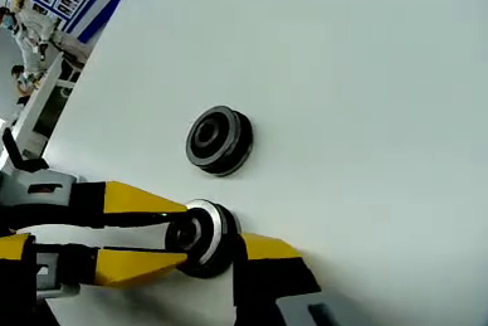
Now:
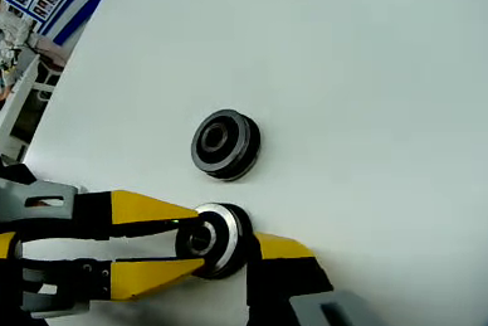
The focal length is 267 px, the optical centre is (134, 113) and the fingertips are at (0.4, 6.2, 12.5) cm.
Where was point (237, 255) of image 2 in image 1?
[221, 253]
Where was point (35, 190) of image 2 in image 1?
[38, 178]
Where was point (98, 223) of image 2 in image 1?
[92, 211]
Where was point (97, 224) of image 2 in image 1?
[90, 212]
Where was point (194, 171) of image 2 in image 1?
[187, 165]
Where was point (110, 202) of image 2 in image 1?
[103, 191]
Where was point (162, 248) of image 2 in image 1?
[152, 240]
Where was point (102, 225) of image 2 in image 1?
[95, 214]
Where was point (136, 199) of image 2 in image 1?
[128, 191]
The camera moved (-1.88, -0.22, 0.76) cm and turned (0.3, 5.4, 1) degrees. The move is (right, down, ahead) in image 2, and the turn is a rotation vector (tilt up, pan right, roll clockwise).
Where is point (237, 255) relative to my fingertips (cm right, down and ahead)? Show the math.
In image 1: (221, 253)
Lens distortion: too large to triangulate
Depth by eye ≈ 11.1 cm
Right of the camera ≈ 5.0 cm
Down from the camera ≈ 7.0 cm
Offset = (right, down, depth) − fingertips = (5.0, 7.0, 11.1) − (0.4, 6.2, 12.5) = (4.6, 0.8, -1.4) cm
Is that point where the fingertips would close? maybe
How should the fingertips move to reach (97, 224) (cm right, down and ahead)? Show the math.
In image 1: (90, 212)
Lens distortion: small
Without the rotation = (90, 212) rotated by (-0.3, -5.4, -1) degrees = (65, 217)
Disparity in x = 65 − 97 = -32 px
Pixels from centre = 65 − 134 = -69 px
Depth = (focal length × move right − pixels from centre × move ahead) / disparity = (267 × (-1.88) − (-69) × 0.76) / (-32) = (-501.96 − (-52.44)) / (-32) = -449.52 / (-32) = 14.0 cm
Right of the camera ≈ -2.1 cm
Down from the camera ≈ 6.3 cm
Offset = (right, down, depth) − fingertips = (-2.1, 6.3, 14.0) − (0.4, 6.2, 12.5) = (-2.5, 0.1, 1.5) cm
Is that point where the fingertips would close? no
